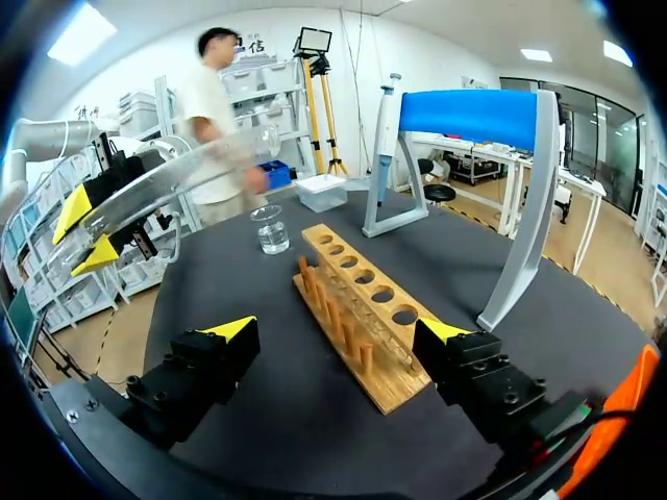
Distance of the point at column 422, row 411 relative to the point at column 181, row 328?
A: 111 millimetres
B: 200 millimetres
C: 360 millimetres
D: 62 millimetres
C
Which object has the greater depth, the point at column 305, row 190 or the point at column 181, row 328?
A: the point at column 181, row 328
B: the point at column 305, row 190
B
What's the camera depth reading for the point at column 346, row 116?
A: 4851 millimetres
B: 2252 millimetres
B
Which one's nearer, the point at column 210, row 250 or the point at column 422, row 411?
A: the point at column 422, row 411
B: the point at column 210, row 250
A
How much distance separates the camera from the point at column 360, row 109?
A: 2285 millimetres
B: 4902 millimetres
A
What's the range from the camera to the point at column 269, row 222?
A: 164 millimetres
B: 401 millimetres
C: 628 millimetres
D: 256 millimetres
B
